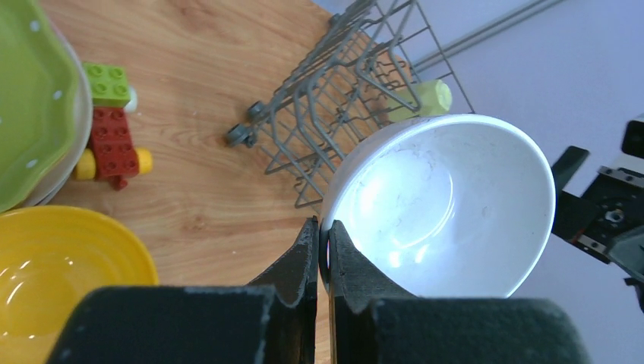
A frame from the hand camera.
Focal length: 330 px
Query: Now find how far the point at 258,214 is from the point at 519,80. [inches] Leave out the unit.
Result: 30.2
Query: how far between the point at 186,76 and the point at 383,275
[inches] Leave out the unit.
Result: 15.7
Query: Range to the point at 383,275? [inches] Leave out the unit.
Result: 3.2
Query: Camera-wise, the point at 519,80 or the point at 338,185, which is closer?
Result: point at 338,185
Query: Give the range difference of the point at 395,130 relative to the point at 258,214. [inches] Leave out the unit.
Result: -11.8
